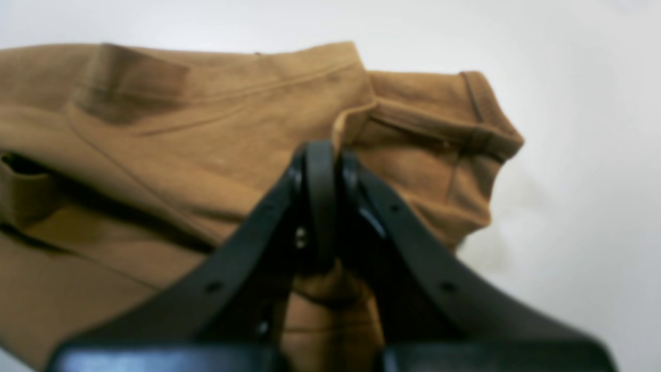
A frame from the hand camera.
Pixel column 591, row 24 is further than pixel column 570, row 240 by how much, in meters?

0.030

What distance is pixel column 535, row 174 from the camera at, in meters?

0.140

What's the distance between pixel column 570, row 240 and pixel column 531, row 87, in meters?

0.080

What is the depth value of pixel column 520, row 291, in meters?

0.127

So how far away from us is pixel column 481, row 189 in this picture, in meters?

0.128

Please report the distance between the lens and pixel column 531, row 87. Report lengths in meters.

0.152

Pixel column 625, row 304 — depth, in meters?

0.122

